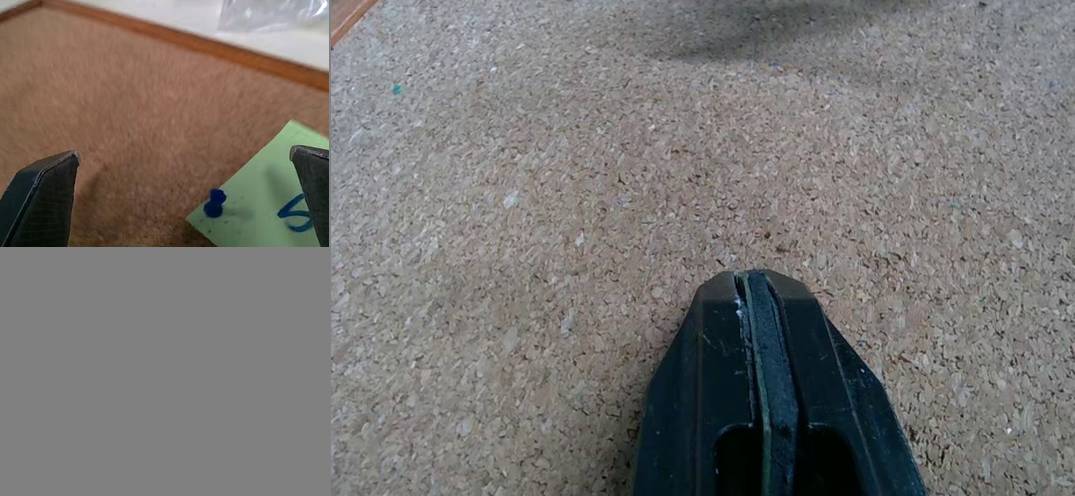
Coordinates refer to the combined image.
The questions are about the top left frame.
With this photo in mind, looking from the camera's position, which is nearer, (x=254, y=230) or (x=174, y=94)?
(x=254, y=230)

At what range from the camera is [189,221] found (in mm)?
117

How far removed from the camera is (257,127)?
0.522ft

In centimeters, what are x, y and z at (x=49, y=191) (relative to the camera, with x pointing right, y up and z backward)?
(-2.8, -1.7, -7.5)

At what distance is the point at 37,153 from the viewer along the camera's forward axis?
0.153 m

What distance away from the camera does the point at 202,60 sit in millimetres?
212

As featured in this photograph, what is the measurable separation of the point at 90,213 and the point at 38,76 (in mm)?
125

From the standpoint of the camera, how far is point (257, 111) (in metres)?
0.169

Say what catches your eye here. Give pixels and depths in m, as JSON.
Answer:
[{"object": "tiny blue pushpin", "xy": [216, 203], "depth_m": 0.122}, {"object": "small light-green square paper note", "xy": [282, 229], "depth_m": 0.112}]

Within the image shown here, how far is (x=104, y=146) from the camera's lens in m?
0.155

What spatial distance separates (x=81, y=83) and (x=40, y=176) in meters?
0.137

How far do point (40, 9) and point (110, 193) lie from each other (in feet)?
0.816

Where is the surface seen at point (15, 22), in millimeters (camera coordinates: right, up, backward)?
(-139, 94, -288)

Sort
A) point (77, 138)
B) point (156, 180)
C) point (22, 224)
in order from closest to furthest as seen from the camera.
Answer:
point (22, 224), point (156, 180), point (77, 138)

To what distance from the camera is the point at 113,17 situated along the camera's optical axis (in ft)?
0.852

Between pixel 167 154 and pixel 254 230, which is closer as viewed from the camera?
pixel 254 230

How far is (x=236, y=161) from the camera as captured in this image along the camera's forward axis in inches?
5.58

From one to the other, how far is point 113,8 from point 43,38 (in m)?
0.092
